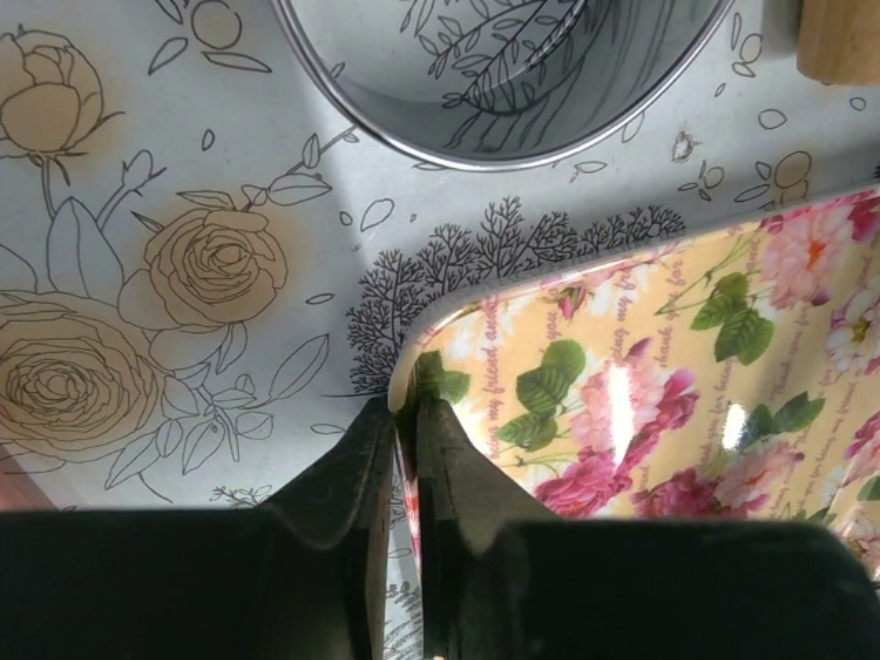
I need the floral tray @ (741, 374) lined up with the gripper without moving the gripper. Should I move it left or right, as it appears in the image?
(1) right
(2) left

(2)

Say the wooden handle @ (875, 41) slides left. Does it end up farther from the gripper?
(1) No
(2) Yes

(1)

So to get the floral tray @ (741, 374) to the wooden handle @ (875, 41), are we moving it closer to the camera or farther from the camera?
(1) farther
(2) closer

(2)

Which way in the image, up or down, should the robot move the floral tray @ (741, 374) to put it at the wooden handle @ (875, 41)?
(1) down
(2) up

(2)

